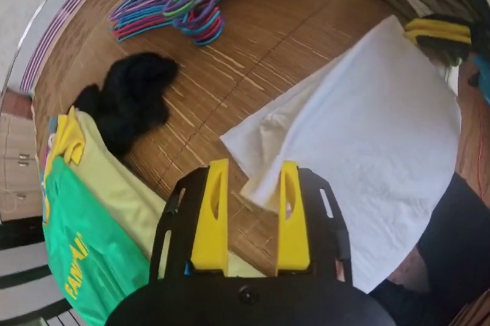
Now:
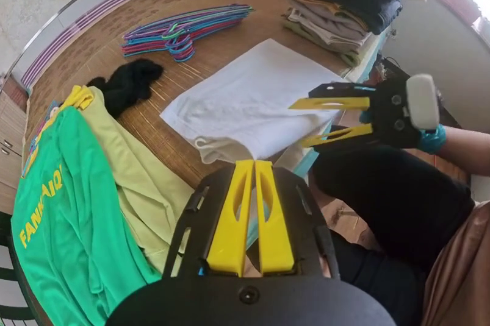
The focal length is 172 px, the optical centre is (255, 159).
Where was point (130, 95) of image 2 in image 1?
[136, 124]
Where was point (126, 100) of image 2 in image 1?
[134, 130]
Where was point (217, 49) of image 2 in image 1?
[262, 17]
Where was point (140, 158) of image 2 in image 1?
hidden
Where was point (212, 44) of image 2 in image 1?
[251, 8]
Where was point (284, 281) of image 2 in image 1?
on the gripper
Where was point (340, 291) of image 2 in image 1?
on the gripper
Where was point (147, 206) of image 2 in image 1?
hidden
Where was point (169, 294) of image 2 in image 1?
on the gripper
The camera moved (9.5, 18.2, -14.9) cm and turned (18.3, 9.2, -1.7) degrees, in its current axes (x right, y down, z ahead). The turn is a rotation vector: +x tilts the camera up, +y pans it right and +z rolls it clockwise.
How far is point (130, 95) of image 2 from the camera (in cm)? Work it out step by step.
Match in image 1: (136, 124)
Lens distortion: too large to triangulate
Depth ~ 37.2 cm
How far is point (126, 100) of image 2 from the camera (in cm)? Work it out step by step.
Match in image 1: (134, 130)
Lens distortion: too large to triangulate
Depth ~ 37.4 cm
